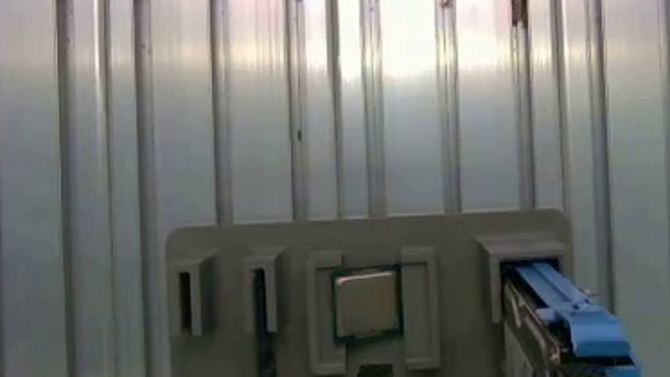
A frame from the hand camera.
1. In an unaltered print of this photo, which half, right or left, should you tell a friend to check for the disk?
right
2. Turned a quarter turn clockwise, would the disk sit above the square chip located at column 367, row 304 in the picture?
no
3. If the square chip located at column 367, row 304 is ranked as less distant from the camera than the disk, is that ranking correct or wrong?
wrong
